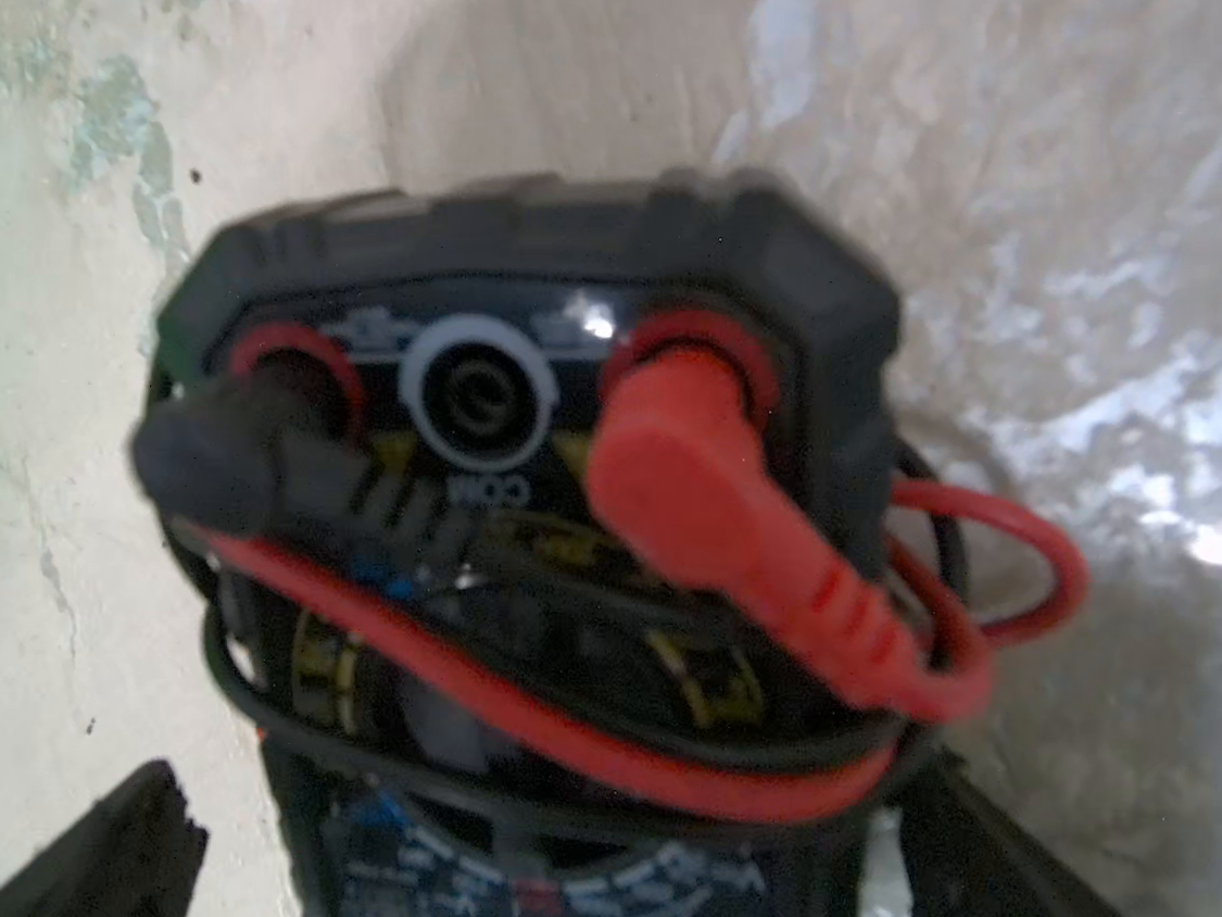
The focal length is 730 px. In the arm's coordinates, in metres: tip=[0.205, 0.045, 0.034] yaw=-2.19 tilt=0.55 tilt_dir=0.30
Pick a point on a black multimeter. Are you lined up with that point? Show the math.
Black multimeter: pixel (527, 911)
Spot straight below the gripper: (544, 810)
Gap right in the image: about 0.004 m
Gap up in the image: about -0.002 m
Image right, in the arm's axes = (cos(yaw), sin(yaw)) = (cos(-2.19), sin(-2.19)) = (-0.580, -0.814)
Image up, in the arm's axes = (-sin(yaw), cos(yaw)) = (0.814, -0.580)
Move = gap right * image right + gap up * image up = 0.004 * (-0.580, -0.814) + (-0.002) * (0.814, -0.580) = (-0.004, -0.002) m
Goal = tip + move = (0.205, 0.045) + (-0.004, -0.002) = (0.201, 0.043) m
Distance to move = sqrt((-0.004)^2 + (-0.002)^2) = 0.004 m
Lined up (within 0.02 m)? 0.004 < 0.02, so yes
